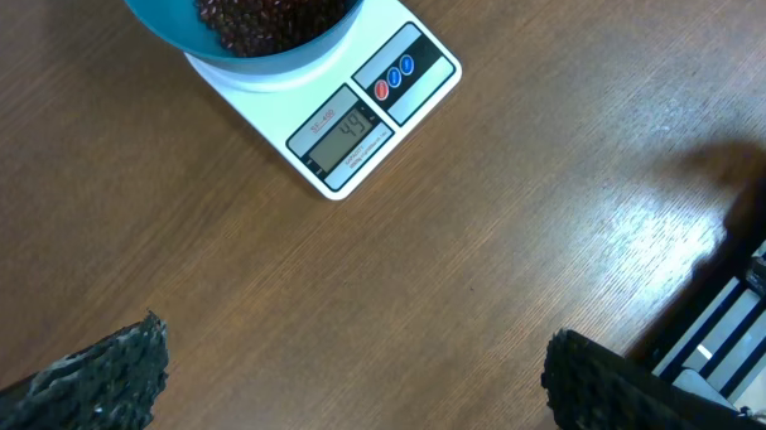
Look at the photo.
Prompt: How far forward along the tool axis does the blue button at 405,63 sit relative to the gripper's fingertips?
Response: Approx. 270 mm.

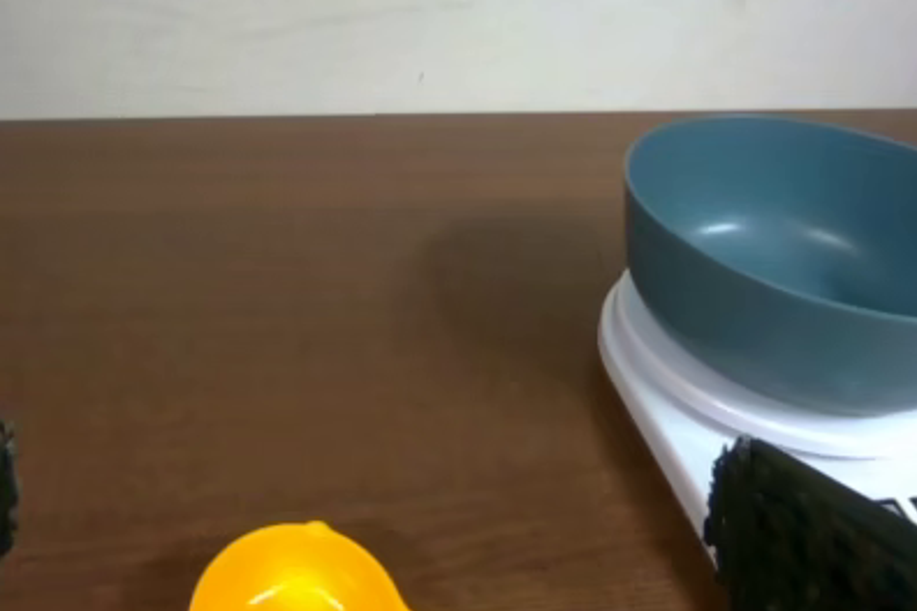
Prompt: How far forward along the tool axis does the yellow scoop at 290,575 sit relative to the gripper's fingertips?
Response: Approx. 94 mm.

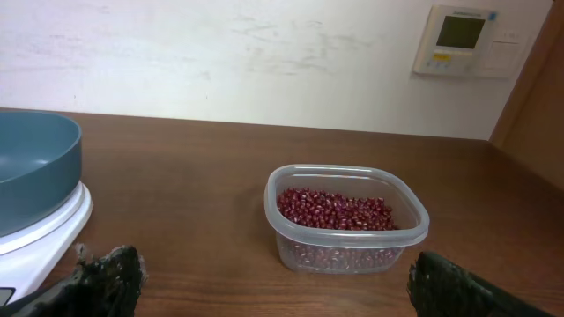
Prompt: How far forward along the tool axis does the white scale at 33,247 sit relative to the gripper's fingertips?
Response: Approx. 131 mm.

